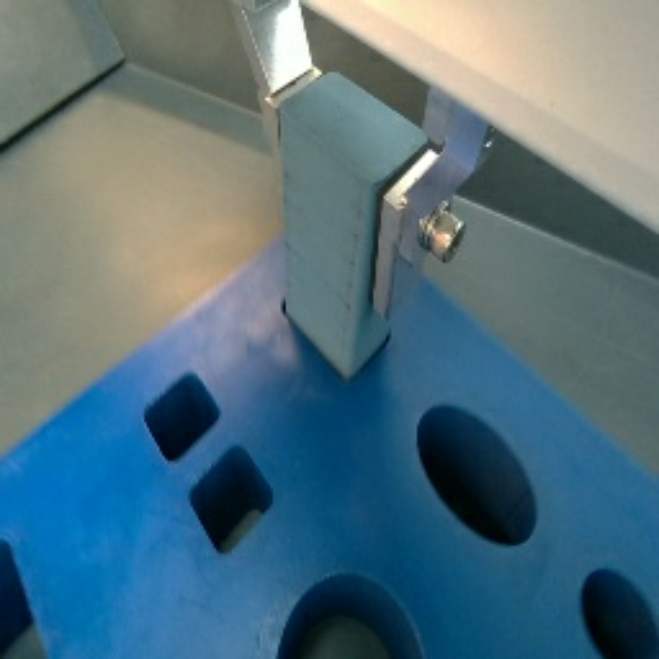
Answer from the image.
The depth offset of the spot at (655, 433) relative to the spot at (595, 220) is -53 millimeters.
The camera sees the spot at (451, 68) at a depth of 75 millimeters.
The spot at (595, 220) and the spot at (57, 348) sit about 336 millimeters from each other.
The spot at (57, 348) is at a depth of 227 millimeters.
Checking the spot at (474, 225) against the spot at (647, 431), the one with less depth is the spot at (647, 431).
